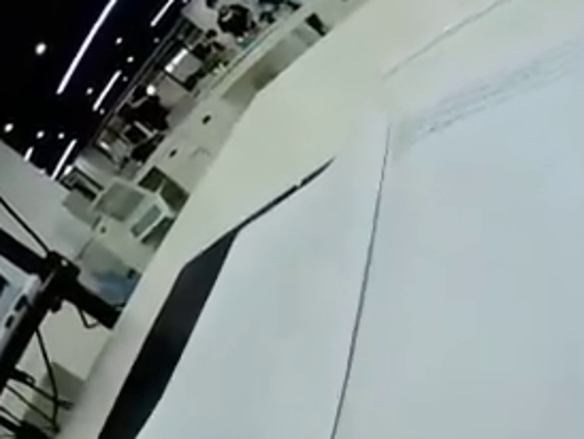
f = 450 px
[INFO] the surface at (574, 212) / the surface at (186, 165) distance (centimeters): 285.2
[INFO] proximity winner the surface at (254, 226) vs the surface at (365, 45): surface at (254, 226)
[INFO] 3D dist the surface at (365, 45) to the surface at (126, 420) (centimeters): 55.6
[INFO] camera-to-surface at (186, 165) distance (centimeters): 286.0
